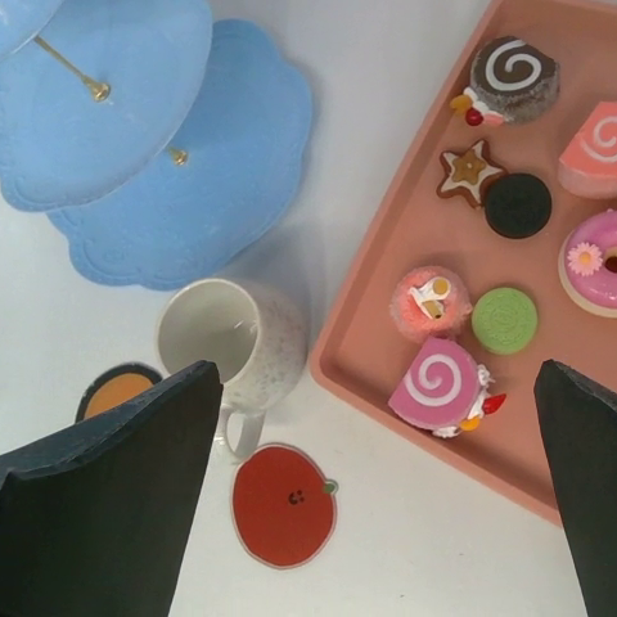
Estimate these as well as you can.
Fill the blank with right or left so the sentence is incorrect for the camera view: 'The gripper is not to the ___ of the cream mug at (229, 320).'
Return JSON.
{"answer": "right"}
Swiping the cream mug away from the gripper: left or right, from the camera's view? Return JSON.
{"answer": "left"}
